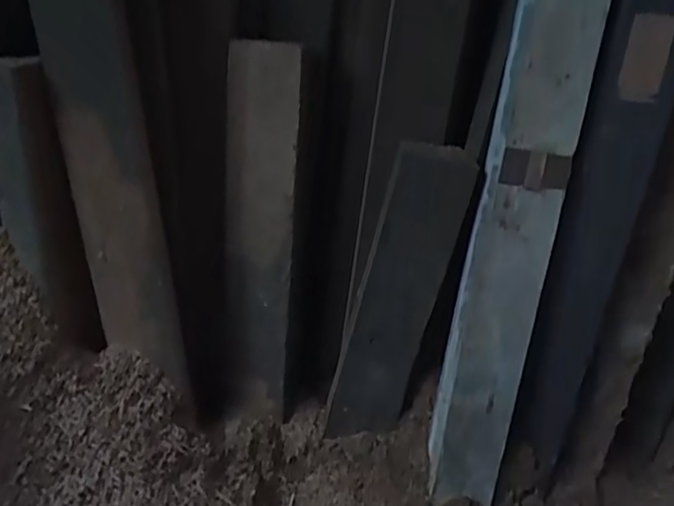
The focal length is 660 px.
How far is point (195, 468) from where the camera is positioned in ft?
3.445

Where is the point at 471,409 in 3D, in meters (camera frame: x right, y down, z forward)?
(0.229, 0.266, 1.125)

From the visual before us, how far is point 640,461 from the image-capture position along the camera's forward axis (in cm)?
129.6

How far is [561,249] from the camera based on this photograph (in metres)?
1.117

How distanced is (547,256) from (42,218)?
0.790 m

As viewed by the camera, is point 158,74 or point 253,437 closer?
point 158,74

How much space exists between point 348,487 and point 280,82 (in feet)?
2.243

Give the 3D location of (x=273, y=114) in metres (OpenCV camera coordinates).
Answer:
(-0.089, -0.193, 0.924)

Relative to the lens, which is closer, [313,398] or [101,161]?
[101,161]

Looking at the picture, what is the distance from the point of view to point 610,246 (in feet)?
3.746

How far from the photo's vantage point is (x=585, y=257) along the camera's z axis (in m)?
1.133

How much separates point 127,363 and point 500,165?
0.654 meters

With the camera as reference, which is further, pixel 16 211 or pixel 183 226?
pixel 183 226

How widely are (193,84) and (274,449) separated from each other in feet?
2.050

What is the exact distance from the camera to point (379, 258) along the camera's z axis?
3.446 ft

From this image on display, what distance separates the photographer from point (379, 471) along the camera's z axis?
113.9 cm

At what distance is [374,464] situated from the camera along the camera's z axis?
1.143 metres

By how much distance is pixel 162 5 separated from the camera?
2.875 feet

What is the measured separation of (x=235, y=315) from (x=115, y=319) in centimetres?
19.2

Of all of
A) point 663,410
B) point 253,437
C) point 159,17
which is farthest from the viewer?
point 663,410

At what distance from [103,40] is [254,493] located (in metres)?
0.741

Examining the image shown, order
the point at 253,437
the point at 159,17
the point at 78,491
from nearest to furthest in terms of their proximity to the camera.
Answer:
the point at 159,17, the point at 78,491, the point at 253,437

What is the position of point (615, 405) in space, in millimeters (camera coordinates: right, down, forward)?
(511, 280, 1215)
